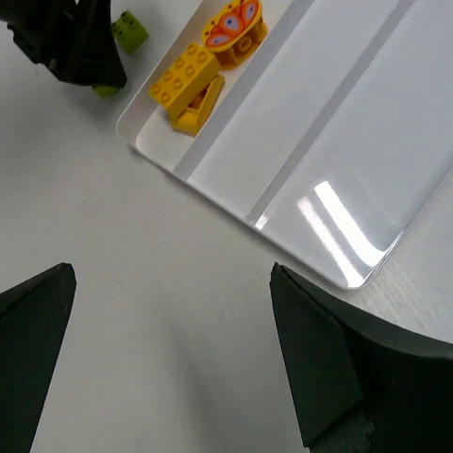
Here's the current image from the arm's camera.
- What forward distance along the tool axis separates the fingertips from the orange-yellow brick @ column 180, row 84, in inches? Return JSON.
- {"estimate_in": 9.2}
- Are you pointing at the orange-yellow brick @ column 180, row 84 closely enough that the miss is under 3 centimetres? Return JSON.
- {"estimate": false}
